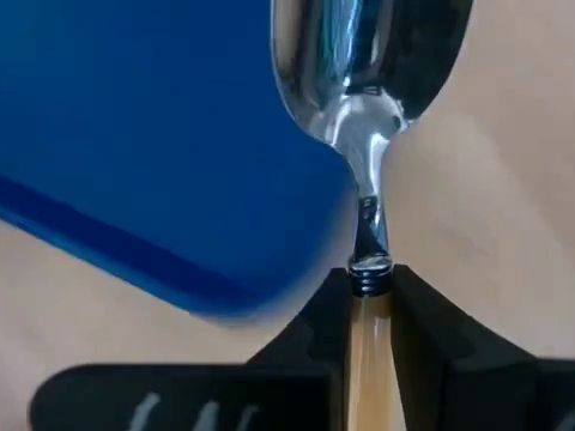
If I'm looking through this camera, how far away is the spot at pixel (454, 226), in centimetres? 20.1 cm or so.
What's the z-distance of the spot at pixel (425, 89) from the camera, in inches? 4.0 in.
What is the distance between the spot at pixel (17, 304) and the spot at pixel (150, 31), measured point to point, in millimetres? 235 mm
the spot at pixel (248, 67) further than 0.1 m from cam yes
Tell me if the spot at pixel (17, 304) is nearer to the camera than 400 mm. yes
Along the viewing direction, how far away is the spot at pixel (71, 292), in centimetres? Looks like 30.3 cm.
